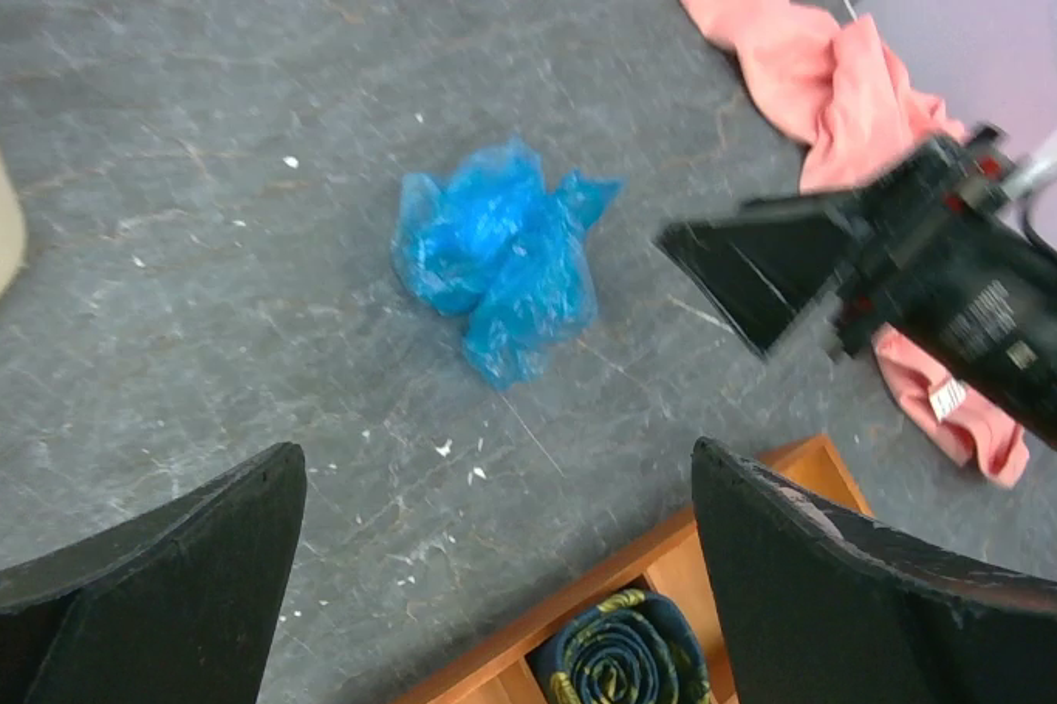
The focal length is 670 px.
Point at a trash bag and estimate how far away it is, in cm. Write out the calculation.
Position in the image: (491, 263)
Endpoints: (477, 369), (519, 139)
Size in the image = sqrt((519 - 477)^2 + (369 - 139)^2) = 234 px
True size ≈ 13.8 cm
Distance = focal length * true size / size in the image = 670 * 13.8 / 234 = 39.5 cm
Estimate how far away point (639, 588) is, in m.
0.363
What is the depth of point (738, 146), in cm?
57.5
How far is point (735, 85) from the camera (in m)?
0.600
